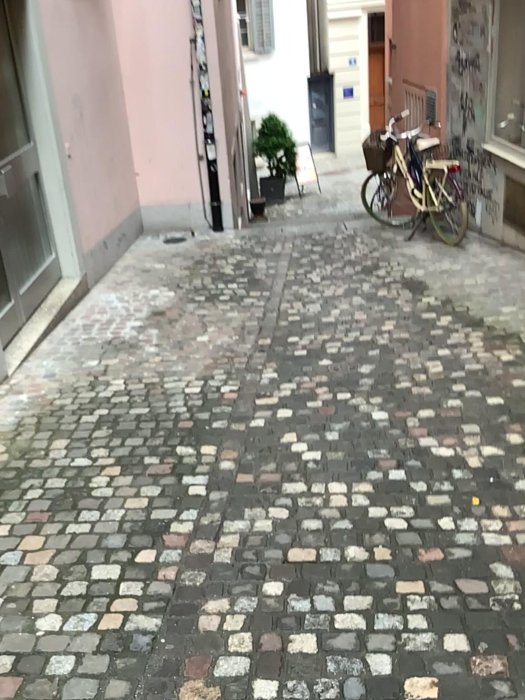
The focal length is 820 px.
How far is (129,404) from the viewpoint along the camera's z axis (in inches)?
173

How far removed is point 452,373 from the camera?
4468 mm

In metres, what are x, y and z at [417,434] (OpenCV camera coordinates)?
(0.71, 0.39, 3.79)

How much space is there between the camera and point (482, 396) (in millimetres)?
4134

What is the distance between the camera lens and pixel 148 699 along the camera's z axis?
2.18m

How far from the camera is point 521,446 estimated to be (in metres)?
3.58

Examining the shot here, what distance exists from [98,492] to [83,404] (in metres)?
1.11

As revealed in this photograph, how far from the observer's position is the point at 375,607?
2.54 metres

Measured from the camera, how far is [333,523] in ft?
10.1

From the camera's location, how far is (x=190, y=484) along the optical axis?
11.3 feet

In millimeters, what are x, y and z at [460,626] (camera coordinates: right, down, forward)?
(581, 817, 2429)

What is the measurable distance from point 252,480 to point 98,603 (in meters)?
1.00

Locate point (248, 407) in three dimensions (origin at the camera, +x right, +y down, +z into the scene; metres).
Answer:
(-0.07, 0.30, 4.25)

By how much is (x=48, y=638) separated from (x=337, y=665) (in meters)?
0.86

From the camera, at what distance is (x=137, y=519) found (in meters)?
3.17
